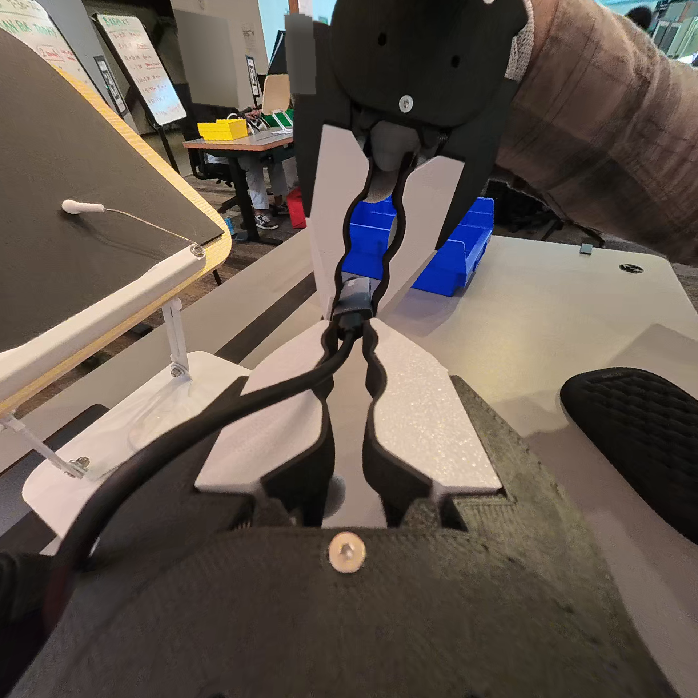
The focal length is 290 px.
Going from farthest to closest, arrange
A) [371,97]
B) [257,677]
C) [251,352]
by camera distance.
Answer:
[251,352] > [371,97] > [257,677]

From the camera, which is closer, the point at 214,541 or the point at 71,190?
the point at 214,541

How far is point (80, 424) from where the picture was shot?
13.73 inches

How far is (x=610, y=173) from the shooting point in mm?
210

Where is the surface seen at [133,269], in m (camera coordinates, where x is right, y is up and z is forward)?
(-0.176, 0.065, 0.239)

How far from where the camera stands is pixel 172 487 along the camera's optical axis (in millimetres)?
62

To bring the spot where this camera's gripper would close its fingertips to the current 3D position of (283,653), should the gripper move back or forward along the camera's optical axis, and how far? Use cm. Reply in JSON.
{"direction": "back", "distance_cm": 10.3}

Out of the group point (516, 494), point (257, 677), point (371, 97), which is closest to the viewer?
point (257, 677)

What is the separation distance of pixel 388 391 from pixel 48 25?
1.640 meters

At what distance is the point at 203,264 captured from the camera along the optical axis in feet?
0.903

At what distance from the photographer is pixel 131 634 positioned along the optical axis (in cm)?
4.1

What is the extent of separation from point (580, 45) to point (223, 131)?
102.72 inches

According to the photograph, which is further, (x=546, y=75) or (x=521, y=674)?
(x=546, y=75)

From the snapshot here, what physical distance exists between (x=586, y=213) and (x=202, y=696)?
34.4 cm

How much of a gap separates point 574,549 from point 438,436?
3.1 centimetres

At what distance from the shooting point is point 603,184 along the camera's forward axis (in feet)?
0.716

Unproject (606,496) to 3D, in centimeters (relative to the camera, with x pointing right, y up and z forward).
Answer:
(23.1, -13.2, 26.2)

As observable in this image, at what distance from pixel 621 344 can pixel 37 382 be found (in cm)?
60.7

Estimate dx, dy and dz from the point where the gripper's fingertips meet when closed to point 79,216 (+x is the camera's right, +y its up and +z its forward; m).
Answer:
(-0.213, 0.094, 0.088)

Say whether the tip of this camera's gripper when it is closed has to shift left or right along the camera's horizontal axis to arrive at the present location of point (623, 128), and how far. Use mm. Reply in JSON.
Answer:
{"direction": "right", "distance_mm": 173}

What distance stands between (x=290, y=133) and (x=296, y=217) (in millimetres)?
620

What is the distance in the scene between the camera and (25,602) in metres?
0.134

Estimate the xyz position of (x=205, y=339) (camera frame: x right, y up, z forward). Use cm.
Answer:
(-22.4, 1.6, 45.6)

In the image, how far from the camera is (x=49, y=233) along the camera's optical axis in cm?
21.4

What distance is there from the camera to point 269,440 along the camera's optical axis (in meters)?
0.072

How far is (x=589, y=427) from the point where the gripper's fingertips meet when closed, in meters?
0.309

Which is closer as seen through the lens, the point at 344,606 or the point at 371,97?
the point at 344,606
